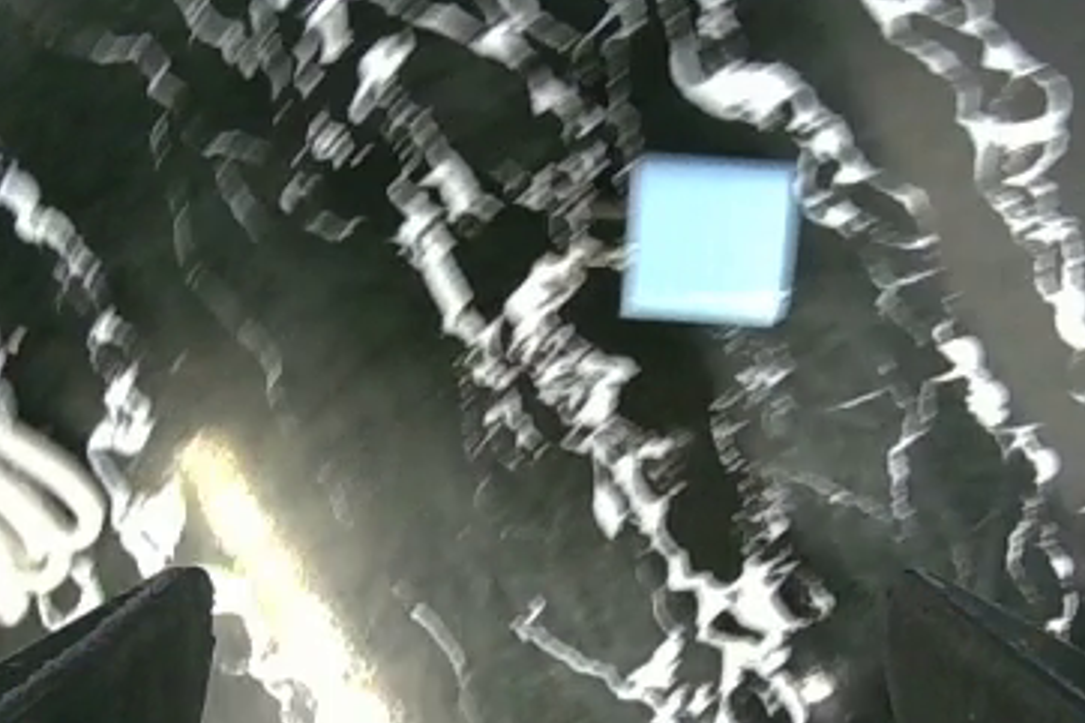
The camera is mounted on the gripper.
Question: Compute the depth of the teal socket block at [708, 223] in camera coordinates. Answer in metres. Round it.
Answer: 0.31 metres

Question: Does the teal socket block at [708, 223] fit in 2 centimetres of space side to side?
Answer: No

